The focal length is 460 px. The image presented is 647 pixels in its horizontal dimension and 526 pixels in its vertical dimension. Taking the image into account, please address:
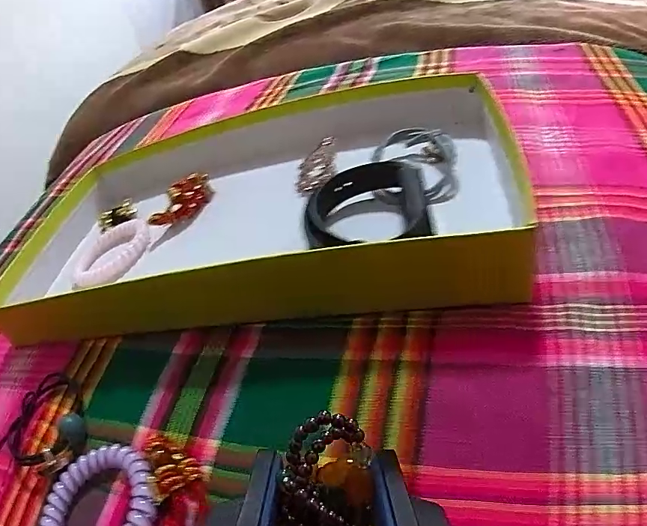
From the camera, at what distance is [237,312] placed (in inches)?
7.04

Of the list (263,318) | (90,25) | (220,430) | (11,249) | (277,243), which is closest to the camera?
(220,430)

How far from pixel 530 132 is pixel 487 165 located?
48 millimetres

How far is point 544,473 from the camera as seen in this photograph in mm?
107

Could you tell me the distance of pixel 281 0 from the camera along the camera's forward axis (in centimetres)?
113.3

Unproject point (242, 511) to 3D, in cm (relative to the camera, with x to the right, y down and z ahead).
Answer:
(-1.7, 5.1, 8.4)

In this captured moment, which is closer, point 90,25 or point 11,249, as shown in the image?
point 11,249

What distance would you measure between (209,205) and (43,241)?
4.75 inches

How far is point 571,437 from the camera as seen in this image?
0.112 m

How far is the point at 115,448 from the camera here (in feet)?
0.482

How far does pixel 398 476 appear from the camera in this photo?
0.097m

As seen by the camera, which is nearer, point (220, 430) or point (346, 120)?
point (220, 430)

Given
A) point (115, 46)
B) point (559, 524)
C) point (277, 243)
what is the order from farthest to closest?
point (115, 46)
point (277, 243)
point (559, 524)

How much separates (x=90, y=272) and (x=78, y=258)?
5.4cm

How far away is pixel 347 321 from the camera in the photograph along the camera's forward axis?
17.0 cm

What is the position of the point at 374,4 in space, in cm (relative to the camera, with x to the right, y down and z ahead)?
(9.8, -52.5, 81.7)

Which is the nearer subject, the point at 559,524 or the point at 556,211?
the point at 559,524

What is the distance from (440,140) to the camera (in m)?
0.225

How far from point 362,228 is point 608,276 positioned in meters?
0.107

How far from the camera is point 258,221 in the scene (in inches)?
9.36

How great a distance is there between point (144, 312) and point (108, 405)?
0.141ft

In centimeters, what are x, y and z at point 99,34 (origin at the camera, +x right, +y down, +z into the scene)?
(-99.2, -108.7, 174.2)

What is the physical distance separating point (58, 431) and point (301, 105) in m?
0.223
